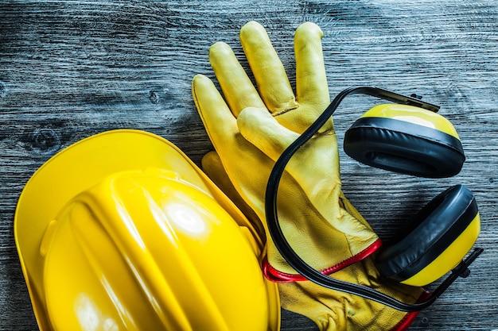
Q: Is the breadth of the yellow protective glove at (257, 159) smaller than 19 centimeters? Return JSON.
A: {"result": true}
Q: Is the breadth of the earmuff headband smaller than 40 centimeters? Return JSON.
A: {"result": true}
Q: Is the breadth of the earmuffs at (407, 155) smaller than 10 centimeters? Return JSON.
A: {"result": false}
Q: Is the breadth of the glove cuff at (327, 271) smaller than 8 centimeters? Return JSON.
A: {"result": false}
